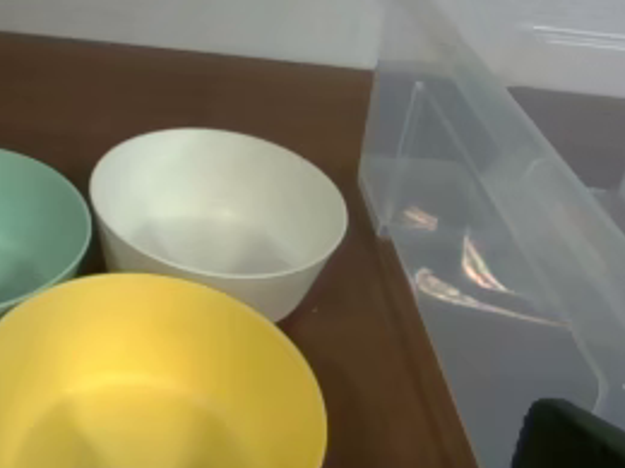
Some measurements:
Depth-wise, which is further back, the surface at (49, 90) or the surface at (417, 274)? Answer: The surface at (49, 90) is further away.
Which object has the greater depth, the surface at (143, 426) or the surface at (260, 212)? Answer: I'd go with the surface at (260, 212).
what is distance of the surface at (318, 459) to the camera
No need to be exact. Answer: Estimated at 0.25 metres.
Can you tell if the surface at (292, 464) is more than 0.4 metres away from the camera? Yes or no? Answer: No
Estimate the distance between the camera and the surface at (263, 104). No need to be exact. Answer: About 0.55 metres from the camera.
